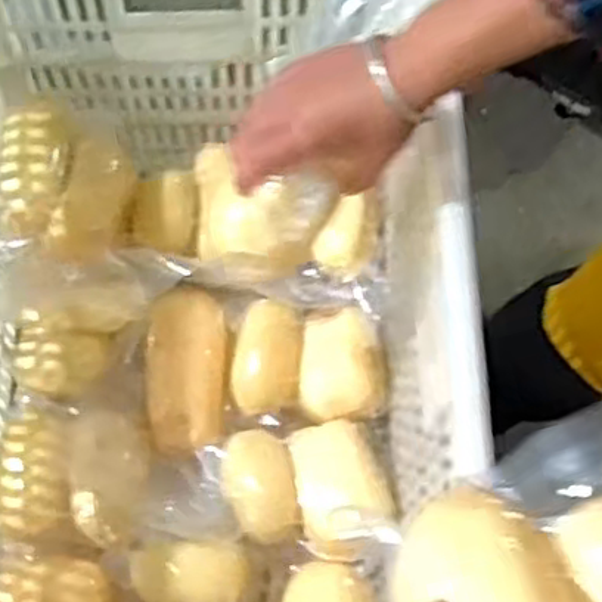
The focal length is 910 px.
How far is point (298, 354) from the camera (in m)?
0.825
